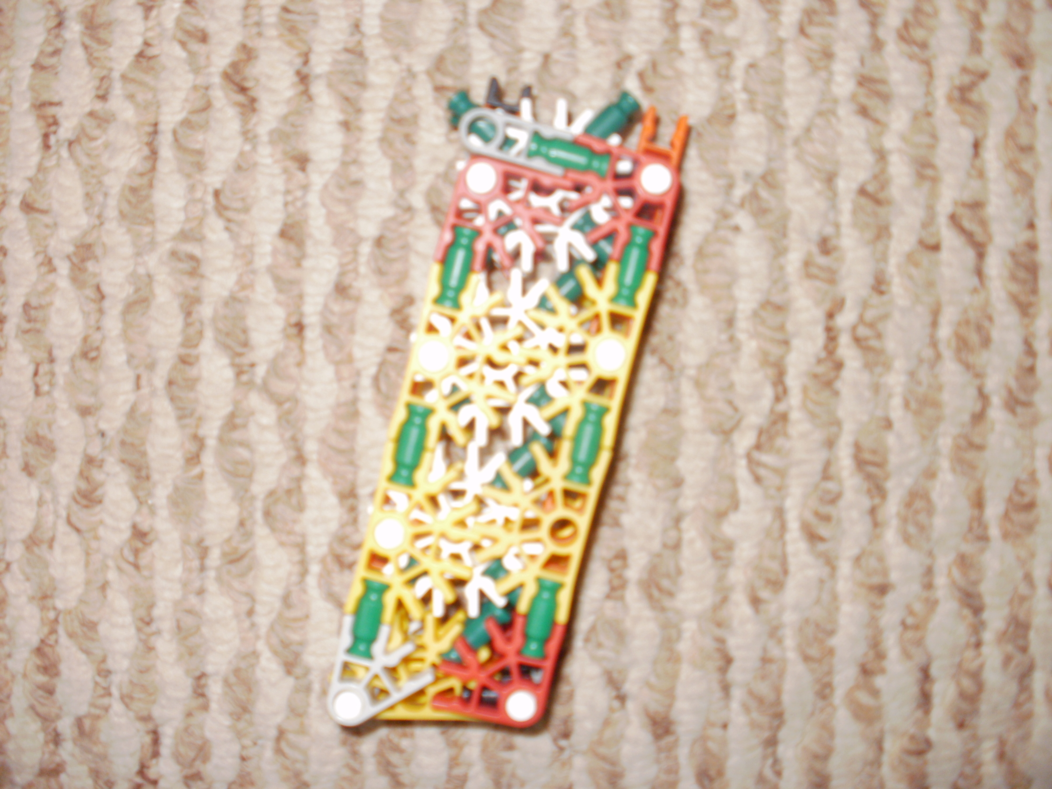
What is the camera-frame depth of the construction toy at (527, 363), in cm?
23.8
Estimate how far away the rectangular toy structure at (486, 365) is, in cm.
23.8
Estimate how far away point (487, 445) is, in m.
0.221
